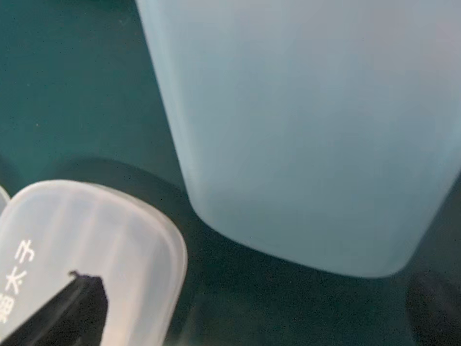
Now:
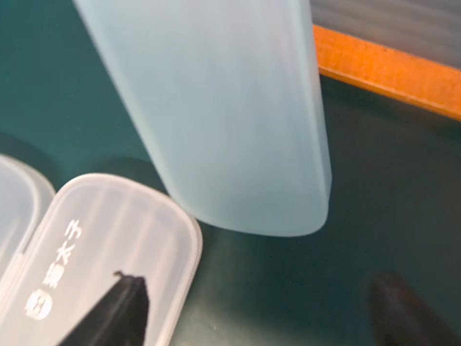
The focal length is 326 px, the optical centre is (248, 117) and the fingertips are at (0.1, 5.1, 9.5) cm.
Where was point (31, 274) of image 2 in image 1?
out of view
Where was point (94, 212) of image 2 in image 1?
[53, 229]
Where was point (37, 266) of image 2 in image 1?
out of view
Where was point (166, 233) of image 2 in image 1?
[140, 253]
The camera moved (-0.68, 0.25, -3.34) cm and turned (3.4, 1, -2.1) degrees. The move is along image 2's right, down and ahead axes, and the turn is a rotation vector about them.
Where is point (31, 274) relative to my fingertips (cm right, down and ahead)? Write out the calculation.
Match in image 1: out of view, so can't triangulate
Depth by eye: about 15.0 cm
Right of the camera: about -10.0 cm
Down from the camera: about 6.7 cm
From the fingertips = (right, down, depth) - fingertips = (-10.0, 6.7, 15.0) - (0.1, 5.1, 9.5) = (-10.1, 1.6, 5.5) cm
Would the fingertips close on that exact spot? no
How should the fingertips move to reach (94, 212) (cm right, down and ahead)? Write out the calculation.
Match in image 1: (53, 229)
Lens distortion: small
Corrected for the turn = (53, 229) rotated by (-3.4, -1, 2.1) degrees = (36, 245)
Disparity in x = 36 - 94 = -58 px
Pixels from centre = 36 - 248 = -212 px
Depth = (focal length * move right - pixels from centre * move ahead) / disparity = (326 * (-0.68) - (-212) * (-3.34)) / (-58) = (-221.68 - 708.08) / (-58) = -929.76 / (-58) = 16.0 cm
Right of the camera: about -7.6 cm
Down from the camera: about 4.4 cm
From the fingertips = (right, down, depth) - fingertips = (-7.6, 4.4, 16.0) - (0.1, 5.1, 9.5) = (-7.7, -0.7, 6.5) cm
Would the fingertips close on that exact spot? no
